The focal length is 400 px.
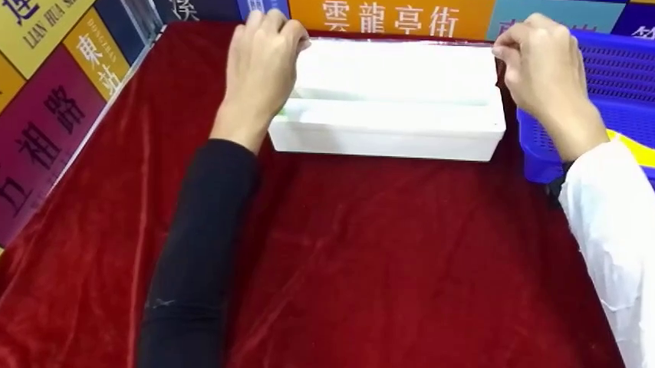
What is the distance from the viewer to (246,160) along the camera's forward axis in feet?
1.436

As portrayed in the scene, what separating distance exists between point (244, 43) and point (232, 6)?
420 millimetres

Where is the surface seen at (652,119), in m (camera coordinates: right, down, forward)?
(0.531, -0.106, 0.611)

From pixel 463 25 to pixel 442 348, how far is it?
0.588 m

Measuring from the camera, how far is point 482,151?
1.878 ft

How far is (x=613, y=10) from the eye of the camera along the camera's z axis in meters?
0.674

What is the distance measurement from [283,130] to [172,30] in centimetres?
40.2

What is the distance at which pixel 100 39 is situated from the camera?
772 millimetres

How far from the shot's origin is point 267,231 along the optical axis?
0.563 m

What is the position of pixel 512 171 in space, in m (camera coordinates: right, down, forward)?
(0.275, -0.018, 0.577)

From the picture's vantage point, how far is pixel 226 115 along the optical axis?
44.3 cm

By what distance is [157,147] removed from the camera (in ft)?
2.182

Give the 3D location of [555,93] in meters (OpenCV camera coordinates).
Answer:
(0.233, -0.093, 0.393)

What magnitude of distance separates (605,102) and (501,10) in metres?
0.246

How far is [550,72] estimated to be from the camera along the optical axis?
1.294 feet

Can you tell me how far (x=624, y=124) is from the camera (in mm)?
612
